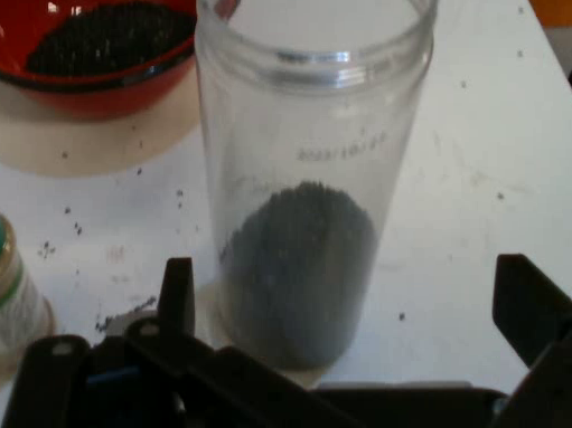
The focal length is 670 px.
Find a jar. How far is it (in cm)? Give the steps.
Position in the image: (310, 136)
Edges: (202, 127), (404, 149)
Size in the image = √((404 − 202)² + (149 − 127)²) = 203 px
Physical size ≈ 5.9 cm
Depth = focal length × physical size / size in the image = 670 × 5.9 / 203 = 19.5 cm
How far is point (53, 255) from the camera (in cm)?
33.8
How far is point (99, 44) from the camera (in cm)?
37.5
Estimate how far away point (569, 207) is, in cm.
33.5
